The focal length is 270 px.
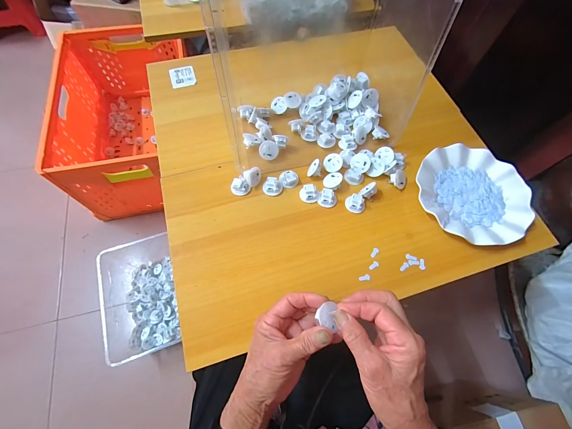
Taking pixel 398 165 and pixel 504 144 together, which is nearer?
pixel 398 165

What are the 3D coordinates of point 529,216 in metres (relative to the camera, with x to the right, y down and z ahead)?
(0.397, 0.003, 0.435)

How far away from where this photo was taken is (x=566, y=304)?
69.0 centimetres

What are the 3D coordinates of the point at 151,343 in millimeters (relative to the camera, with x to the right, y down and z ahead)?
(-370, 354, 732)

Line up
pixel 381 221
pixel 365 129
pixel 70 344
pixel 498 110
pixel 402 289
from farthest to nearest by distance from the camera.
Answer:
pixel 498 110
pixel 70 344
pixel 365 129
pixel 381 221
pixel 402 289

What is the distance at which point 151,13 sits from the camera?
0.644m

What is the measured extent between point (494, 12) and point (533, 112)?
0.735 metres

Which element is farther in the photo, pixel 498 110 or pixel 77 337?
pixel 498 110

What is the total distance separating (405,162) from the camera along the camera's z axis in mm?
487

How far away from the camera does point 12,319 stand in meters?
1.107

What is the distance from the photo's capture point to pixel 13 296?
1100 millimetres

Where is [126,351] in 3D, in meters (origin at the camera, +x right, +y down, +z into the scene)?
(-0.431, 0.369, 0.721)

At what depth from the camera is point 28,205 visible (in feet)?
3.769

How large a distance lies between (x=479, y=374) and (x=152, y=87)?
1.161m

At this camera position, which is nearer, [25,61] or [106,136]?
[106,136]

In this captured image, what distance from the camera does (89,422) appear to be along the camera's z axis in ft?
2.515

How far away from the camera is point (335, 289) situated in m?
0.388

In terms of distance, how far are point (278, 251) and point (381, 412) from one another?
230 mm

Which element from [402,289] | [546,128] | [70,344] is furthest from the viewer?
[546,128]

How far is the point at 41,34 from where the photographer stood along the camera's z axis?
1.318 m

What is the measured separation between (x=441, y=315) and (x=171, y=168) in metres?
0.937

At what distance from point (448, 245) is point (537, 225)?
0.169 meters

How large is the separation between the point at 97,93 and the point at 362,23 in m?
1.086
